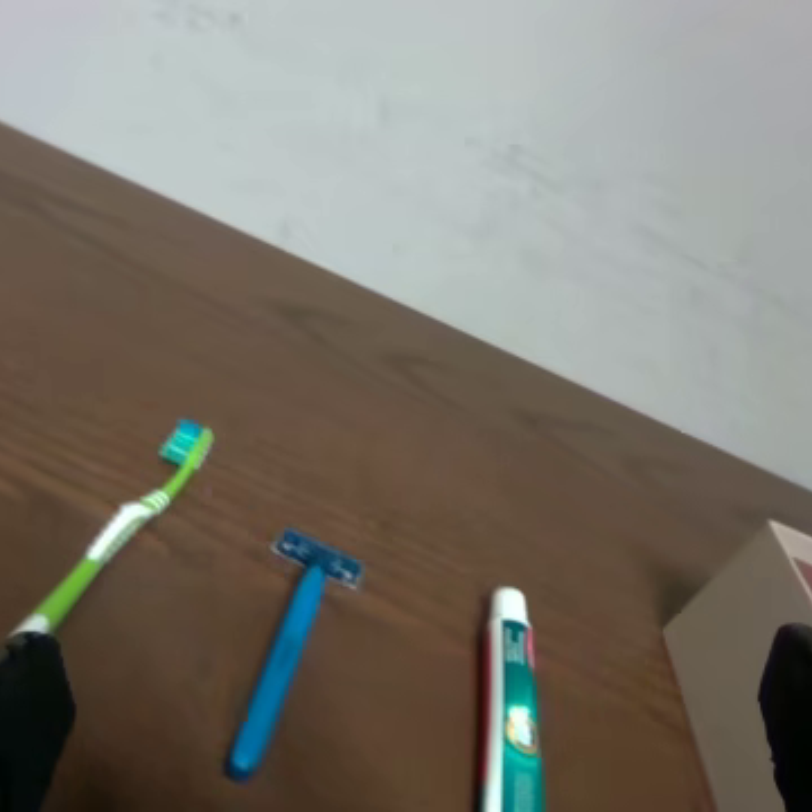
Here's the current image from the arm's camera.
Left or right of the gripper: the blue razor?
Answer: Left
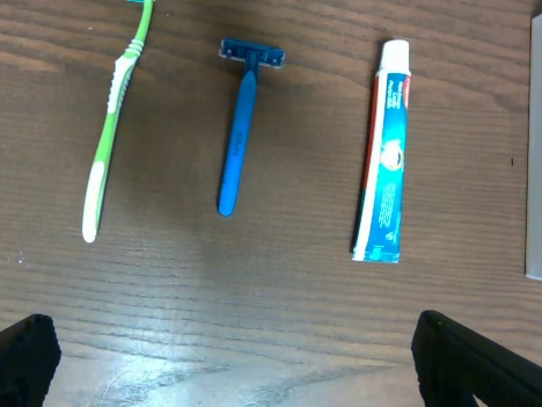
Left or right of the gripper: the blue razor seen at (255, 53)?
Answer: Right
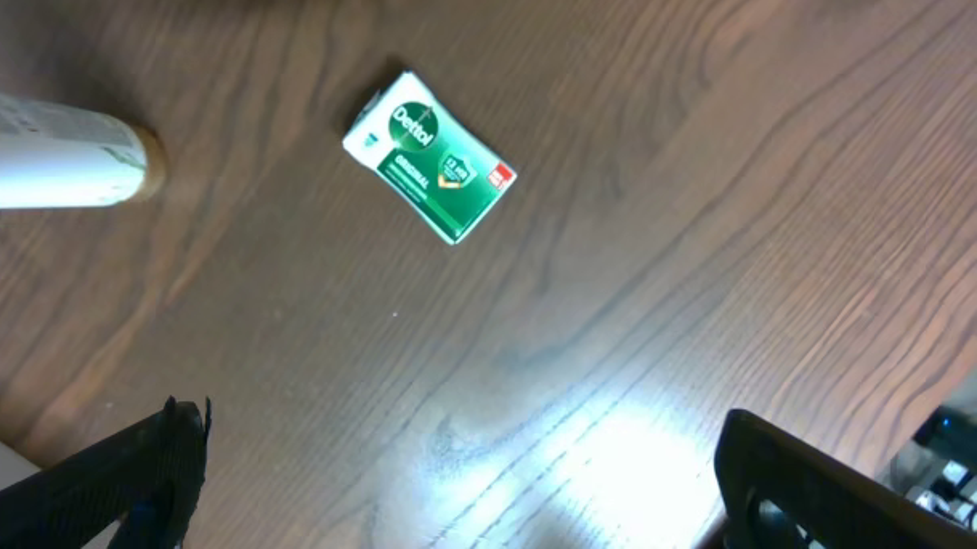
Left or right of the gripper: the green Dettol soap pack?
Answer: Left
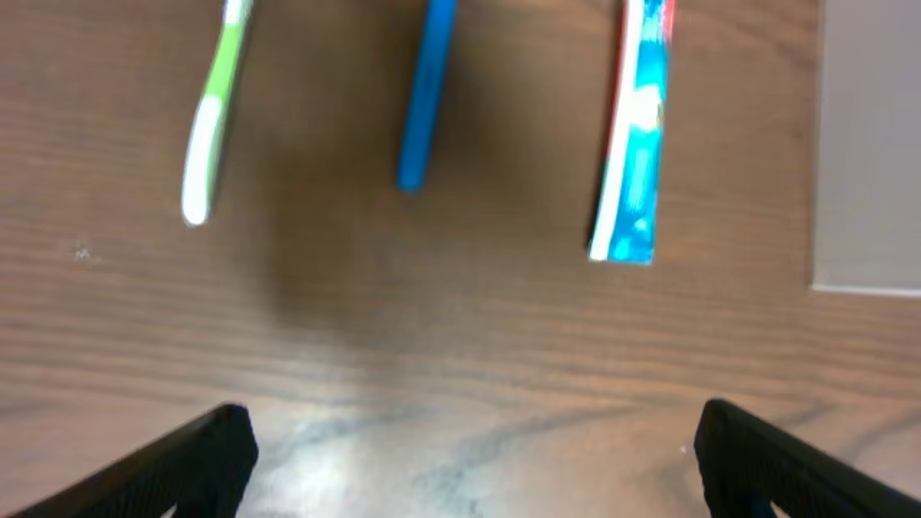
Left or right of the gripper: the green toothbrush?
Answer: Left
